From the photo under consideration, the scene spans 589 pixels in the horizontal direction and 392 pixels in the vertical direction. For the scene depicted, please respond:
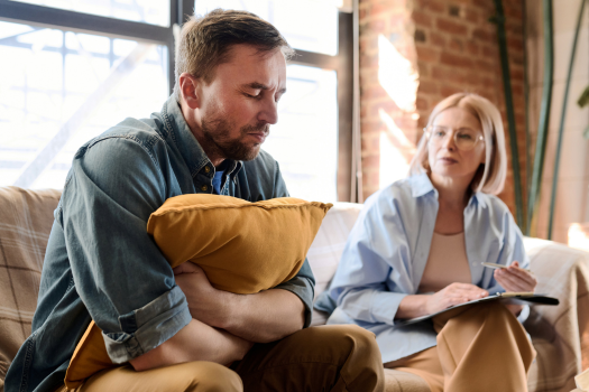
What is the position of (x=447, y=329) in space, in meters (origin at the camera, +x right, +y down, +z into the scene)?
(0.43, 0.38, 1.65)

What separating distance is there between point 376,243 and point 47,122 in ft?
4.80

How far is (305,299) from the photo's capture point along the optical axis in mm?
1340

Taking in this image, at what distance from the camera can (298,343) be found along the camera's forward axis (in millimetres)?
1282

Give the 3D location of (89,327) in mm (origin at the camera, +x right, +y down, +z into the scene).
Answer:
(-381, 245, 1062)

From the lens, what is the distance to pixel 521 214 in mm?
3363

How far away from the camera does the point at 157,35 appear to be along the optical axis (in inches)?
105

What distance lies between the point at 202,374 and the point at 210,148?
1.73ft

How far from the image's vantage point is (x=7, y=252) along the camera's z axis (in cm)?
153

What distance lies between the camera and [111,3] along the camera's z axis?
8.35ft

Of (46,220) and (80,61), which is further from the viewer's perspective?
(80,61)

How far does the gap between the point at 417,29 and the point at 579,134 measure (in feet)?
4.18

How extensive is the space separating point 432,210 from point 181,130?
41.5 inches

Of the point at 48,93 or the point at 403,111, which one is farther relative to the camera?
the point at 403,111

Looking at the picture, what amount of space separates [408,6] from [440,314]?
6.31 ft

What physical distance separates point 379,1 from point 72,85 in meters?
1.72

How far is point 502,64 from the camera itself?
3363 mm

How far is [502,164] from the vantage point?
2.15 meters

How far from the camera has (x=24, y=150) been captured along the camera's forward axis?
234 cm

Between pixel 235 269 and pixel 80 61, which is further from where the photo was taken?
pixel 80 61

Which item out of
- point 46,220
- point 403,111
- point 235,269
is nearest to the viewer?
point 235,269

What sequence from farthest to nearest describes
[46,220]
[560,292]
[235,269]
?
[560,292] > [46,220] > [235,269]

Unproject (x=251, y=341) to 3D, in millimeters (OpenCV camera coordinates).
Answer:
(-93, 316, 1251)
